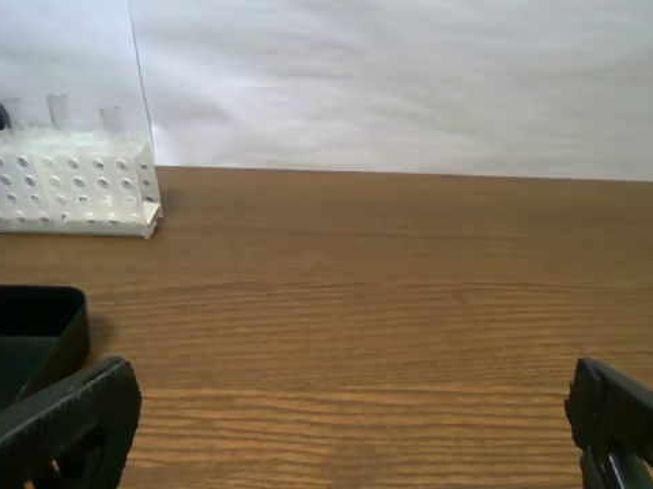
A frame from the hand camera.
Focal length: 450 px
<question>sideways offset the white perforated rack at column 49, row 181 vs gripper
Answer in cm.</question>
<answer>left 30.1</answer>
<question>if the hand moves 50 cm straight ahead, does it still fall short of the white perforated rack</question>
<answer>No.</answer>
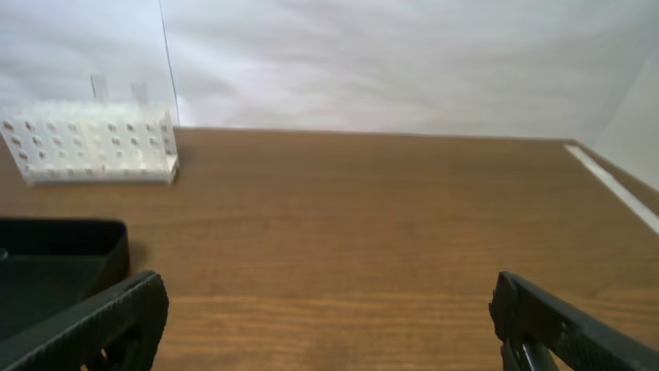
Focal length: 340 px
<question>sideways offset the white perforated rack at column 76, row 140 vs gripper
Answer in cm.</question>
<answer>left 32.7</answer>
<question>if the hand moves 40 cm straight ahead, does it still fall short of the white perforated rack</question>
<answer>No.</answer>
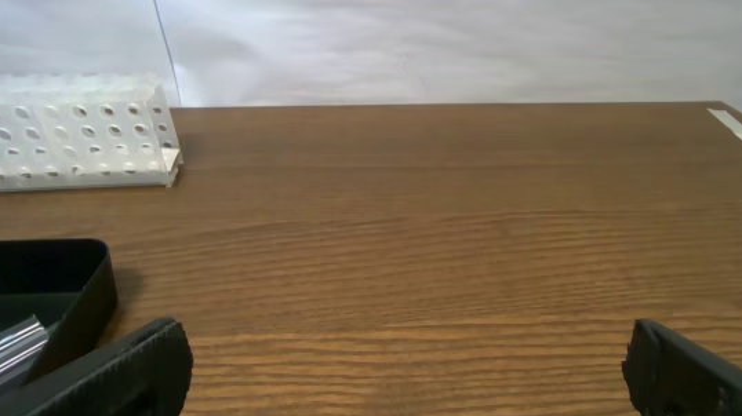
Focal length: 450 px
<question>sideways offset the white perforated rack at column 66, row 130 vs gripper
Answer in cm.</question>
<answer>left 31.8</answer>
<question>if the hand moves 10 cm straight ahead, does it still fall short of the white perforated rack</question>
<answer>Yes.</answer>
